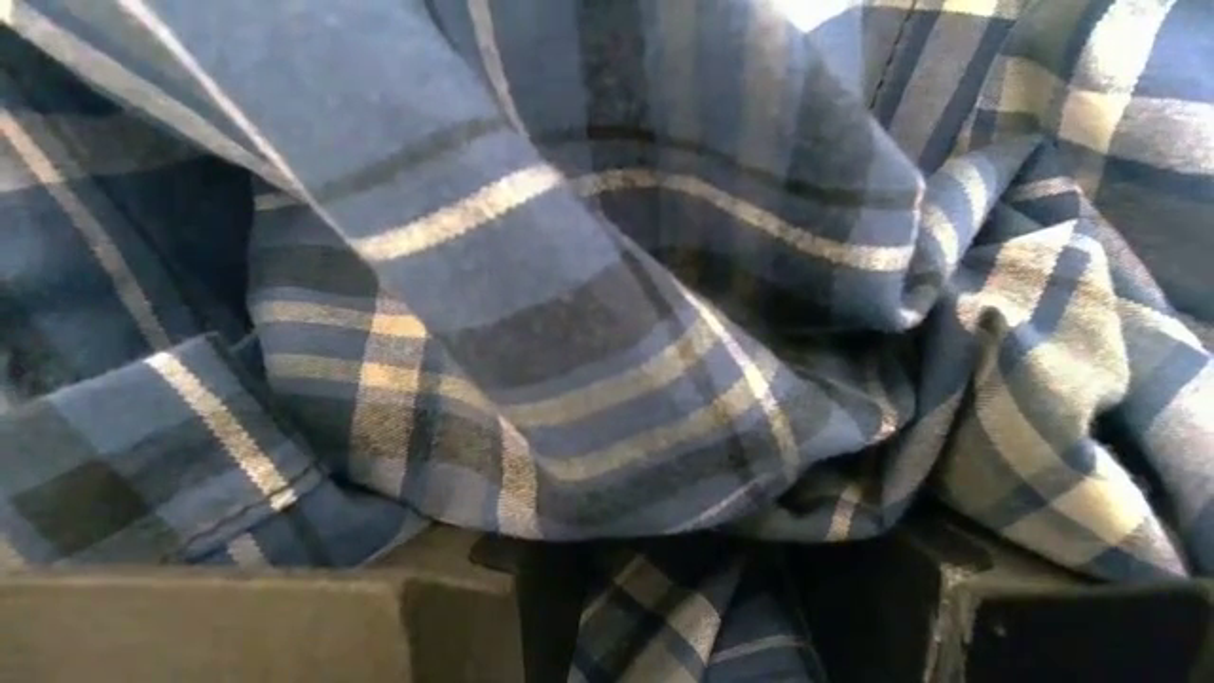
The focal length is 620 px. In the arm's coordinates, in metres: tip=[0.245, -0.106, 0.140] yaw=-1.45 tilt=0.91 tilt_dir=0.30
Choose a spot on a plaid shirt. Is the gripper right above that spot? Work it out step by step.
Plaid shirt: at (558, 272)
Going straight down, the gripper lands at: (668, 453)
Gap right in the picture ≈ -0.002 m
Gap up in the picture ≈ -0.006 m, after correcting for the viewing angle (in raw pixels, the point is above the landing spot)
Picture right, in the arm's axes = (cos(yaw), sin(yaw)) = (cos(-1.45), sin(-1.45)) = (0.121, -0.993)
Picture up, in the arm's axes = (-sin(yaw), cos(yaw)) = (0.993, 0.121)
Move = gap right × picture right + gap up × picture up = -0.002 × (0.121, -0.993) + (-0.006) × (0.993, 0.121) = (-0.006, 0.001) m
New position = tip + move = (0.245, -0.106) + (-0.006, 0.001) = (0.239, -0.105) m
Distance to move = √((-0.006)² + 0.001²) = 0.006 m
Lined up (within 0.02 m)? 0.006 < 0.02, so yes
